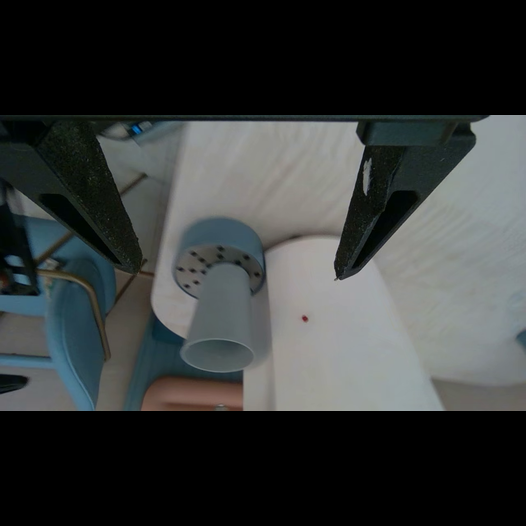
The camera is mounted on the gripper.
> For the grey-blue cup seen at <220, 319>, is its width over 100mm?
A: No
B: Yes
A
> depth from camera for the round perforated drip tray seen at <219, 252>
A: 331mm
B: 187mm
A
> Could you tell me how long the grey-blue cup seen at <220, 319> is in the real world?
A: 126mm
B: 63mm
A
